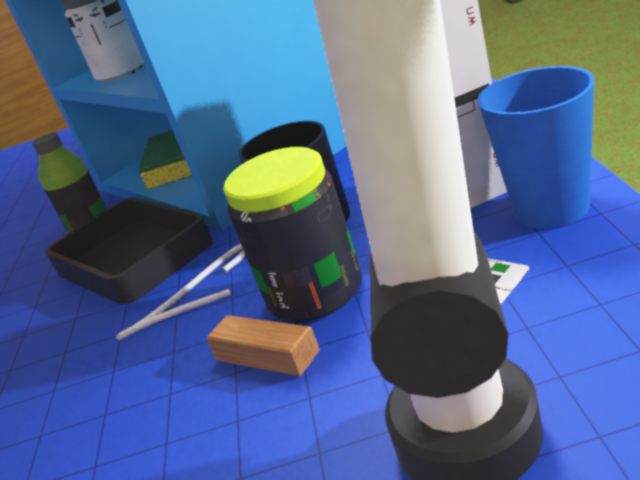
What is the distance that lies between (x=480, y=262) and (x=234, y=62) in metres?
0.45

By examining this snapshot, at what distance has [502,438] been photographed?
382mm

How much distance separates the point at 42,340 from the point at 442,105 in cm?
51.6

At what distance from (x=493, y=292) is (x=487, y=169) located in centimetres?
31.1

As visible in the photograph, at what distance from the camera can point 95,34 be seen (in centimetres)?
79.7

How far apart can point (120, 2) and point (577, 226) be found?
45.3 centimetres

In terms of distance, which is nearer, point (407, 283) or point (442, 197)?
point (442, 197)

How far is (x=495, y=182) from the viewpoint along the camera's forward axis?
0.66m

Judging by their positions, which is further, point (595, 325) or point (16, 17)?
point (16, 17)

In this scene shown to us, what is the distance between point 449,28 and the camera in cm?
58.0

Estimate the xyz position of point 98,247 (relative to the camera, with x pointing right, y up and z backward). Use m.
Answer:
(-0.255, -0.009, -0.817)

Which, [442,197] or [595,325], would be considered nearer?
[442,197]

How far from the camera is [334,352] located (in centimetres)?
54.0

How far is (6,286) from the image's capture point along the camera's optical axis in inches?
31.78

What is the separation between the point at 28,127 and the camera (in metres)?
3.04

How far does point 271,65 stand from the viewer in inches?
30.24

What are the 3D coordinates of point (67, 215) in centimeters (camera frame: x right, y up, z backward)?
(-29.2, 2.8, -82.2)
